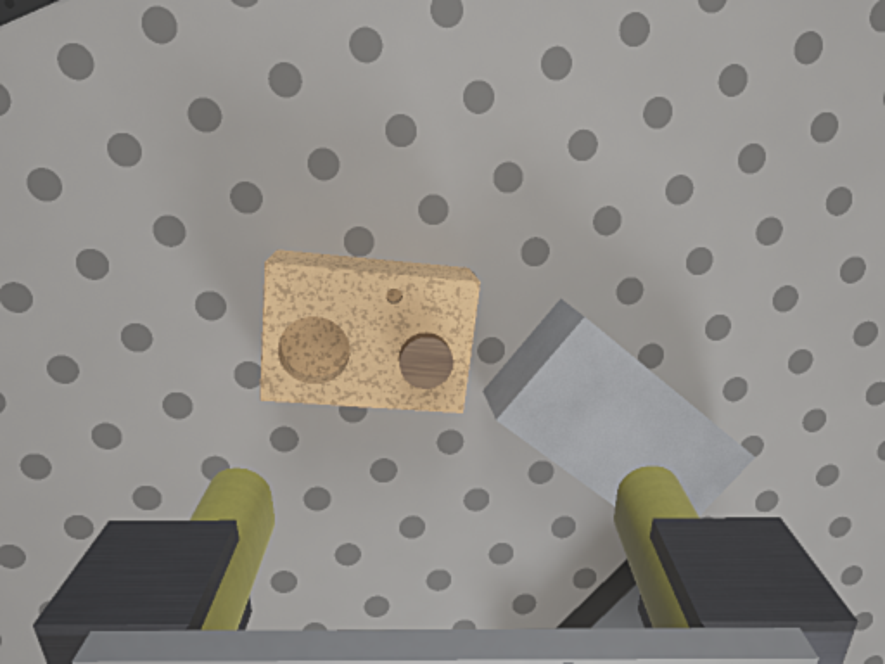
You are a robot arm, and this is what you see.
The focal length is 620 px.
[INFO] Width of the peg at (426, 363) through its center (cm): 2.2
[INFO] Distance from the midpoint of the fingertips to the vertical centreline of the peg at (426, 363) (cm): 0.9
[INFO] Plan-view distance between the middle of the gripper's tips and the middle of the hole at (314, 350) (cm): 3.9
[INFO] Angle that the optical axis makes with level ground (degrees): 73
